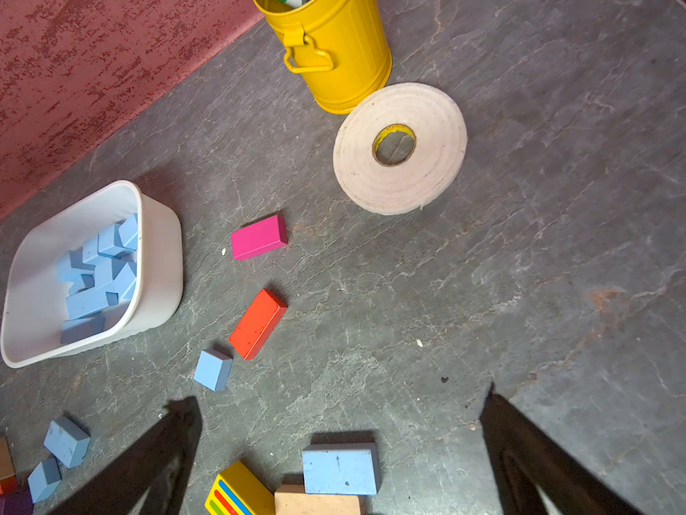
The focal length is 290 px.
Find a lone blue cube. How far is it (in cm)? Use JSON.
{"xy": [213, 370], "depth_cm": 28.9}
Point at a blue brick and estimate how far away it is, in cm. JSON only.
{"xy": [340, 468], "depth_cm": 22.5}
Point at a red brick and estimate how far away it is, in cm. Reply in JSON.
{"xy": [258, 324], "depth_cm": 28.1}
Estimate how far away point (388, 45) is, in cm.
30.9
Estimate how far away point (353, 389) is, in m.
0.249
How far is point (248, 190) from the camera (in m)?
0.342
